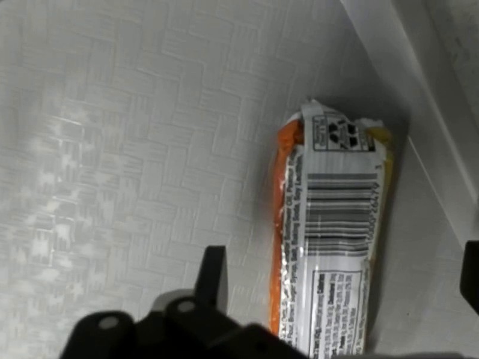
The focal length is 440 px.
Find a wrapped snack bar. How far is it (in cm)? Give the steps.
Location: (333, 240)
Opposite edges: (274, 224), (378, 239)
Size in the image = sqrt((378 - 274)^2 + (239 - 224)^2) = 105 px
True size ≈ 4.0 cm
Distance = focal length * true size / size in the image = 440 * 4.0 / 105 = 16.8 cm
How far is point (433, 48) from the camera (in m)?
0.150
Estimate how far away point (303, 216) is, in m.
0.159
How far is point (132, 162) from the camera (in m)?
0.177
